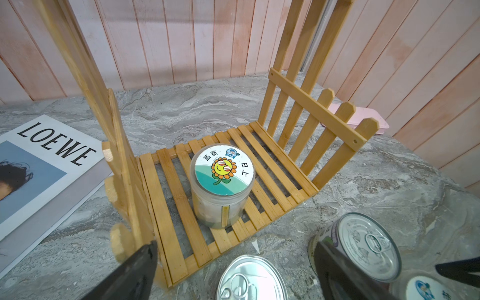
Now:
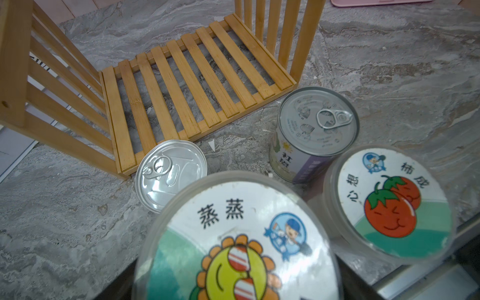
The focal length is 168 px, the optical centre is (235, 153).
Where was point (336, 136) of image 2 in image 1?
[385, 260]
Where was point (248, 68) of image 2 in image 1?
[279, 172]
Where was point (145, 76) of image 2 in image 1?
[185, 167]
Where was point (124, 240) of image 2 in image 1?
out of view
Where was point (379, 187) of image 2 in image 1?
out of view
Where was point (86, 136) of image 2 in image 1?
hidden
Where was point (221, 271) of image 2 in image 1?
out of view
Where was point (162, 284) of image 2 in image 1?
moved
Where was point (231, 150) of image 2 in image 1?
[275, 252]
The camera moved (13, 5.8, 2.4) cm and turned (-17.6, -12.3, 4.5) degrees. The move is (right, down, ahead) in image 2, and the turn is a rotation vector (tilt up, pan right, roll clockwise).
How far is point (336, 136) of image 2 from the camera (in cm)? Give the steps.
Same point in image 1: (385, 260)
Lens distortion: small, but non-square pixels can throw off triangulation
Depth ≈ 15.4 cm
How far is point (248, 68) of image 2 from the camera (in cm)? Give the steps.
Same point in image 1: (279, 172)
Lens distortion: small, but non-square pixels can throw off triangulation
Depth ≈ 27.3 cm
